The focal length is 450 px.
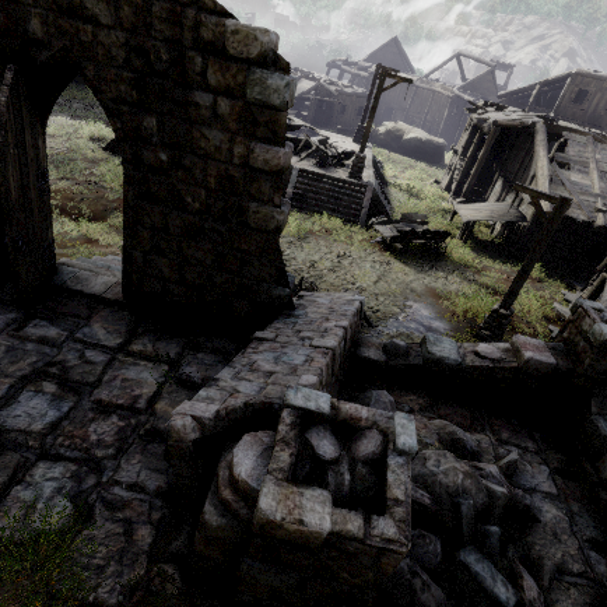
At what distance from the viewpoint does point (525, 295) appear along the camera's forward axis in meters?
18.4

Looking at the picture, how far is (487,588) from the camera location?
5082 millimetres

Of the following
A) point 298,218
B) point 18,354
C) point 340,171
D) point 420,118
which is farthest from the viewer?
point 420,118

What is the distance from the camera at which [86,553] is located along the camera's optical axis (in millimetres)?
4624

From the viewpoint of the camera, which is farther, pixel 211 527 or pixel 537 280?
pixel 537 280

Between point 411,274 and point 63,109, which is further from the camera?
point 63,109

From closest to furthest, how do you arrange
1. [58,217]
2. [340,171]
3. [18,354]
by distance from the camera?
[18,354] < [58,217] < [340,171]

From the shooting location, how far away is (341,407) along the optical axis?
14.8 ft

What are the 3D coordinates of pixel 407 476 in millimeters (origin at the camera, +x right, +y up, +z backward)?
(964, -1614, -4077)

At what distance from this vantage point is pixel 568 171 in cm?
2294

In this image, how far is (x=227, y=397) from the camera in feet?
17.1

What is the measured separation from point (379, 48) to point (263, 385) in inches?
2307

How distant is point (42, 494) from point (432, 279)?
52.2ft

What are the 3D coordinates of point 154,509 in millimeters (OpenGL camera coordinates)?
(-1825, -2528, -5236)

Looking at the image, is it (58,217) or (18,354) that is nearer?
(18,354)

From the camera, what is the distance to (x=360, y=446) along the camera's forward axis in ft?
14.4

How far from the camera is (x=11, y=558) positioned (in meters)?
4.21

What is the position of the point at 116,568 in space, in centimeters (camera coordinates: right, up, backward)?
(-202, -287, -457)

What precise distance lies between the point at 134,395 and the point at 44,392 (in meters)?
1.27

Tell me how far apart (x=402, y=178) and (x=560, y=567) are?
1174 inches

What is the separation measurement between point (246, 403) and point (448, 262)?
16581 mm

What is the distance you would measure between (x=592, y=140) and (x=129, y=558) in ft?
92.1

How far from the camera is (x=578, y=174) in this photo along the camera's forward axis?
75.3 ft
